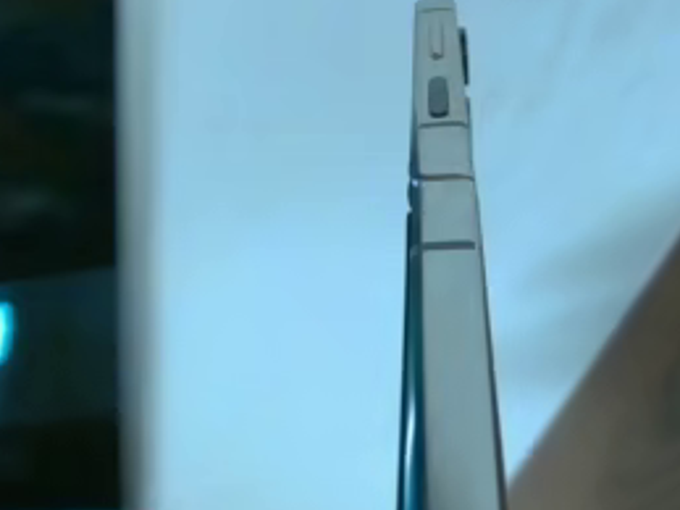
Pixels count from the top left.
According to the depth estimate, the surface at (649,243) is 58 cm from the camera.
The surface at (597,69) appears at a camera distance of 48 cm.
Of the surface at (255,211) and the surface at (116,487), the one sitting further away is the surface at (116,487).
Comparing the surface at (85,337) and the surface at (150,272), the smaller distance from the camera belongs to the surface at (150,272).
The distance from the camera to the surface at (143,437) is 81 cm.
